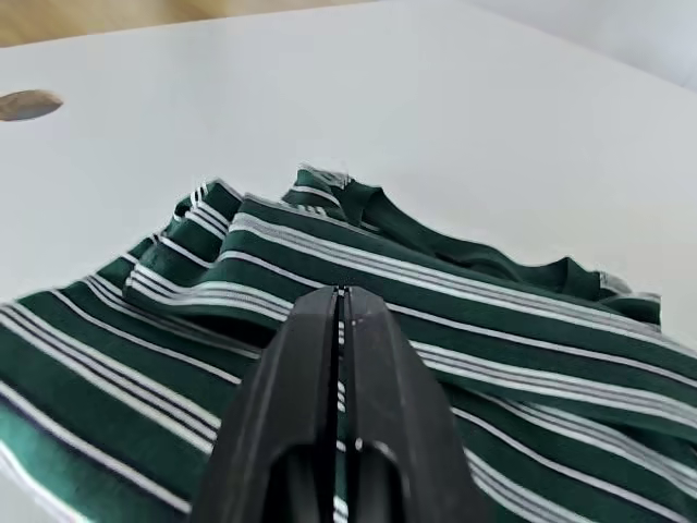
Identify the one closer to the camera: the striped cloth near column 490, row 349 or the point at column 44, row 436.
the point at column 44, row 436

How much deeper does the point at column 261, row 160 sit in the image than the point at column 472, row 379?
97 mm

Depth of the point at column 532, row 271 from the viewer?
204 mm

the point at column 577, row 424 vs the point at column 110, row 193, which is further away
the point at column 110, row 193

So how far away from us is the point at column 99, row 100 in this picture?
254 mm

